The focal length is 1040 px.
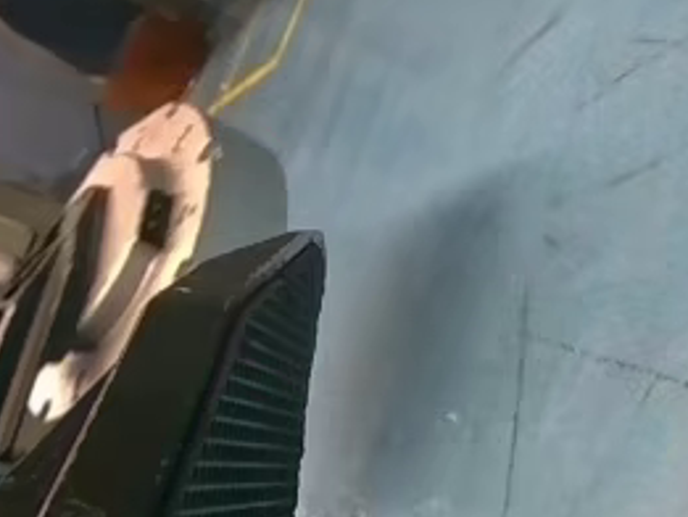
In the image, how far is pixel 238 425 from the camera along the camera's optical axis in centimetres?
8.0

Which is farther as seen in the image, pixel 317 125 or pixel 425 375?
pixel 317 125

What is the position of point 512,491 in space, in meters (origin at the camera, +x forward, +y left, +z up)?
(0.235, -0.038, -0.052)

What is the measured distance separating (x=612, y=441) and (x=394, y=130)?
22.6 cm

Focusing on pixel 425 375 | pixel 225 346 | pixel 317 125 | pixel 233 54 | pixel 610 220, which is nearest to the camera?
pixel 225 346

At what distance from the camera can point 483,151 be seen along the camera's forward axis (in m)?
0.322

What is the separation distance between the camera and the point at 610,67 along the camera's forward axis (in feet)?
0.885

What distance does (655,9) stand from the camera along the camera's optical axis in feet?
0.857

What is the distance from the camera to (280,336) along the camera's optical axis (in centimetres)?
9.3

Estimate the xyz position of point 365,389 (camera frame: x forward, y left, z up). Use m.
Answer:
(0.329, -0.007, -0.040)

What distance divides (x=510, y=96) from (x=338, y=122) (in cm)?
18.1

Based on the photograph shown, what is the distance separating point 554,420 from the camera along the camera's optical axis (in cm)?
23.1

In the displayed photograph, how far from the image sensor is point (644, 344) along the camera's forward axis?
21.2cm

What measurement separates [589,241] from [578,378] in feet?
0.117

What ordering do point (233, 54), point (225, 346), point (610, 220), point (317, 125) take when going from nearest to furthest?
point (225, 346), point (610, 220), point (317, 125), point (233, 54)

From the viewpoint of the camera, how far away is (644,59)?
0.839ft

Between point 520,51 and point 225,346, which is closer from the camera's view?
point 225,346

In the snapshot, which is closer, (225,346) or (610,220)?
(225,346)

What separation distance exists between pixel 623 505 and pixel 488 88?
0.173 m

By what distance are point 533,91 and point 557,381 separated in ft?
0.346

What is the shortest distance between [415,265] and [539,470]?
0.377 feet

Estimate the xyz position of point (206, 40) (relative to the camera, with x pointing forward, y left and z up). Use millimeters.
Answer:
(1029, 132, 213)

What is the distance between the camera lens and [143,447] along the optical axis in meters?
0.073
